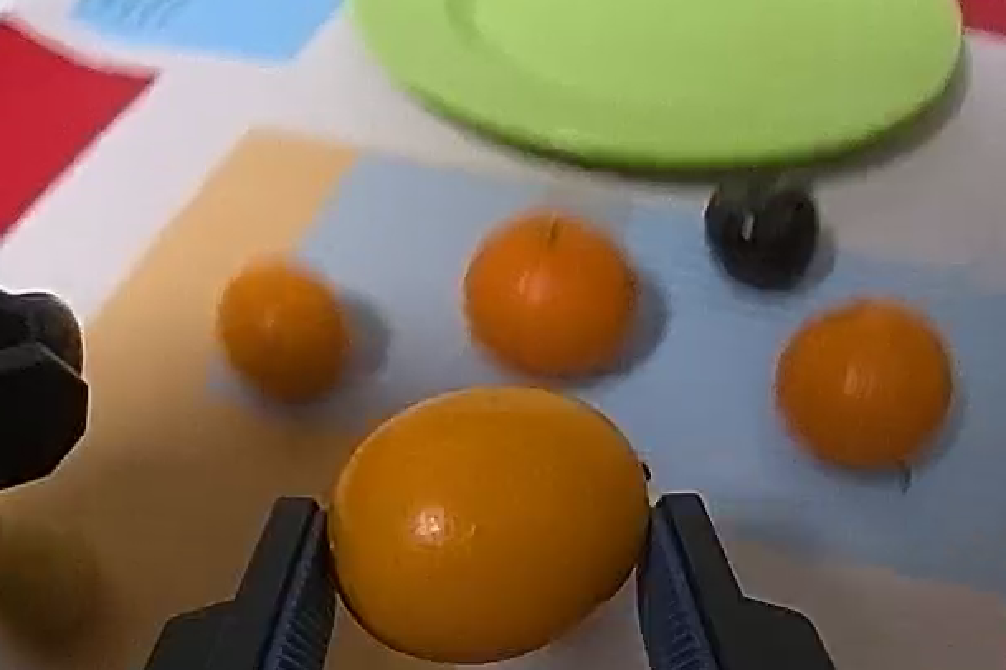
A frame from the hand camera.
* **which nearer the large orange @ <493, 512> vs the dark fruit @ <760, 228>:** the large orange
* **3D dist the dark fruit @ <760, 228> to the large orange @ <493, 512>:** 6.4 inches
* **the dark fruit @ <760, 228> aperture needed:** 1.1 inches
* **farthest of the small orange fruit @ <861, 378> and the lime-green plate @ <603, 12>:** the lime-green plate
